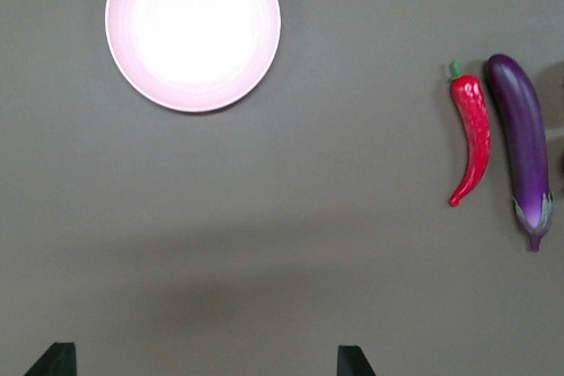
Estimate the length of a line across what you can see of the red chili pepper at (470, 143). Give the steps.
Actual span: about 14.2 cm
Endpoints: (470, 192), (471, 75)
Apparent span = sqrt((471 - 470)^2 + (192 - 75)^2) = 117 px
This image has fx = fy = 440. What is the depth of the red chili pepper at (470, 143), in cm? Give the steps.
Depth = focal length * actual span / apparent span = 440 * 14.2 / 117 = 53.4 cm
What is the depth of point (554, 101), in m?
0.548
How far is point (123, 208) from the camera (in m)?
0.543
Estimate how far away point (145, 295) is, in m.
0.557
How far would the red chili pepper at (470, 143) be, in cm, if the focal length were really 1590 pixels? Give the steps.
Depth = focal length * actual span / apparent span = 1590 * 14.2 / 117 = 193.0 cm
